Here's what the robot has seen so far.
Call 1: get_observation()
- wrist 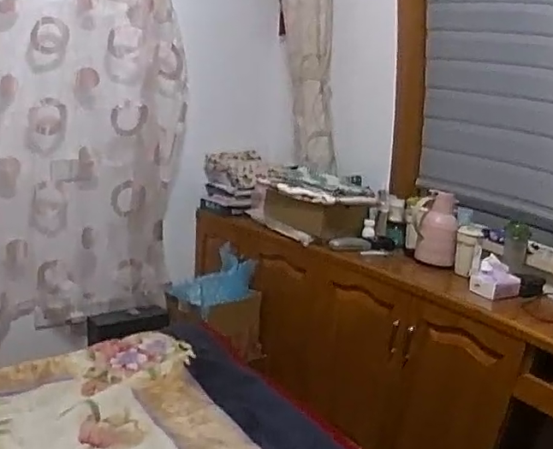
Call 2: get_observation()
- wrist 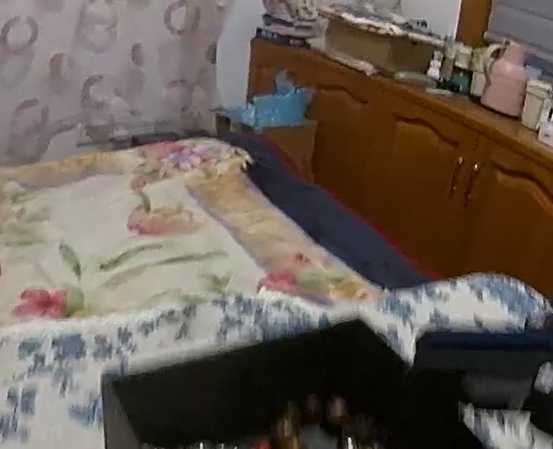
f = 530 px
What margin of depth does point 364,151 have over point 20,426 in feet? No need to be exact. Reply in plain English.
Point 364,151 is more remote from the camera than point 20,426 by 5 ft.
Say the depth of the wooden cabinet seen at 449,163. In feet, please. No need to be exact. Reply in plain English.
The camera sees the wooden cabinet seen at 449,163 at a depth of 5 ft.
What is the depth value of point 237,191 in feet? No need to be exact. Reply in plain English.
The camera is separated from point 237,191 by 4 ft.
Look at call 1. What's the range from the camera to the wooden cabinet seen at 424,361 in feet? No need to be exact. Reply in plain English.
The wooden cabinet seen at 424,361 sits 5 ft from the camera.
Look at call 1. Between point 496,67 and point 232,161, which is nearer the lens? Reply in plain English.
Out of point 232,161 and point 496,67, closest to the camera is point 496,67.
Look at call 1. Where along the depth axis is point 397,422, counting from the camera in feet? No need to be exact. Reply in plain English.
The camera sees point 397,422 at a depth of 5 ft.
